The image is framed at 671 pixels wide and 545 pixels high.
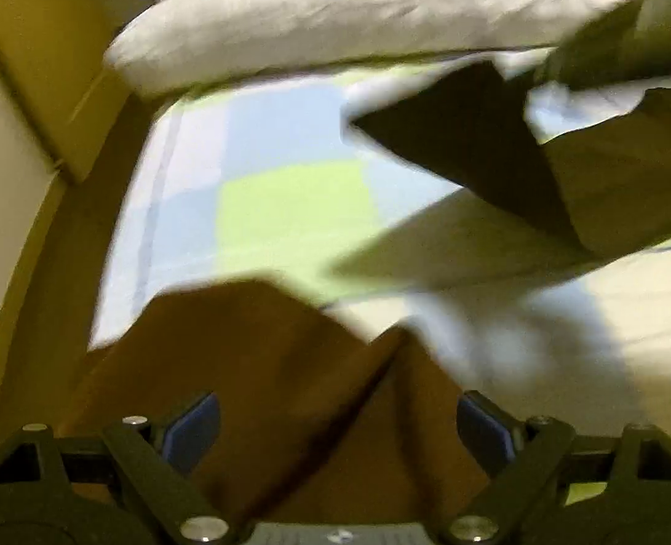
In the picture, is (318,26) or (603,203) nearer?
(603,203)

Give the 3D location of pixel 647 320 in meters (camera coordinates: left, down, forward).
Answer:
(-0.242, 0.034, 0.301)

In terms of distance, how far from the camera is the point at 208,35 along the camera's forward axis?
51.7cm

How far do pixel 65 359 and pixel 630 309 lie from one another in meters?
1.131

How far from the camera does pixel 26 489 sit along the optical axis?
0.198ft

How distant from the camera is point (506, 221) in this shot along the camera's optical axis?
14.55 inches

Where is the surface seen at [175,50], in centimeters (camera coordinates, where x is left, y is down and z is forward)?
(20.4, -28.5, 52.0)

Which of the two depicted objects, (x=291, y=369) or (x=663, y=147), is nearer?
(x=291, y=369)

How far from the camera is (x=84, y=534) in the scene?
0.054 m

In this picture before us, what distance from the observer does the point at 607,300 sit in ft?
1.043

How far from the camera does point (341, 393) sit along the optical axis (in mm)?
229

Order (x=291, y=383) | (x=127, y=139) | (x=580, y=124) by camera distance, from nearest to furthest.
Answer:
(x=291, y=383)
(x=580, y=124)
(x=127, y=139)

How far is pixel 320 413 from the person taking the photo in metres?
0.221

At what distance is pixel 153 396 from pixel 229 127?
36.5 cm

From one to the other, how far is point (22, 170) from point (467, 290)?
1241 mm

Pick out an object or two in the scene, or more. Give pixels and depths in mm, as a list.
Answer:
- brown garment (288, 385): 229 mm
- white pillow (349, 10): 521 mm
- quilt (288, 201): 417 mm

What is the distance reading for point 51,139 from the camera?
3.775 ft

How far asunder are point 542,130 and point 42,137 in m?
1.300
